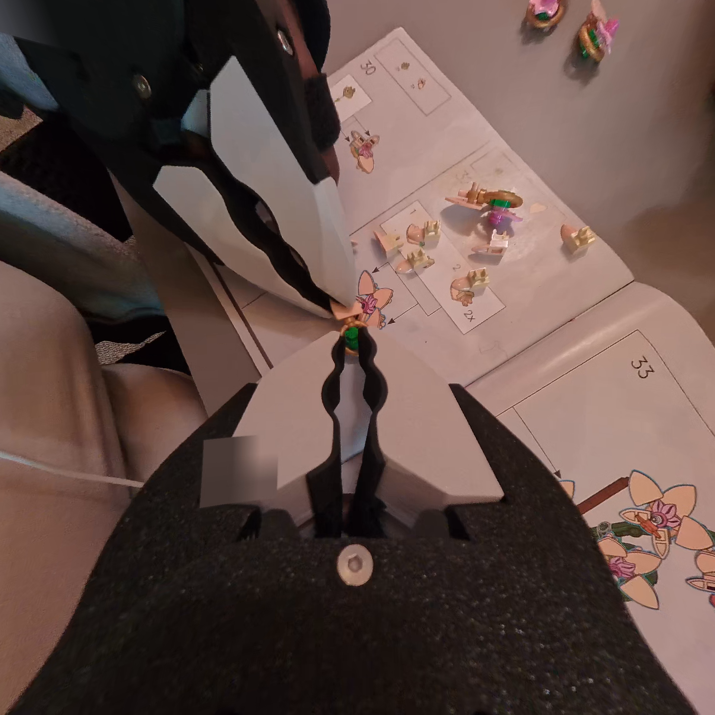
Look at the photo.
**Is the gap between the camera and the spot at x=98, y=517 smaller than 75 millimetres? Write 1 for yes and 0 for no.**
0

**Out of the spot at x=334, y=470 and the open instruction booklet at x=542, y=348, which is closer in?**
The spot at x=334, y=470

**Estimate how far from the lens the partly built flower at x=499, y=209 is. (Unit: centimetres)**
14.7 centimetres

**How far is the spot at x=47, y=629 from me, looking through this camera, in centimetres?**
10.5 centimetres

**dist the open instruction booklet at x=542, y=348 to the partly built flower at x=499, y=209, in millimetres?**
71 millimetres

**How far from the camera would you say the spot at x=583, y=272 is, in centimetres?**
14.4 centimetres

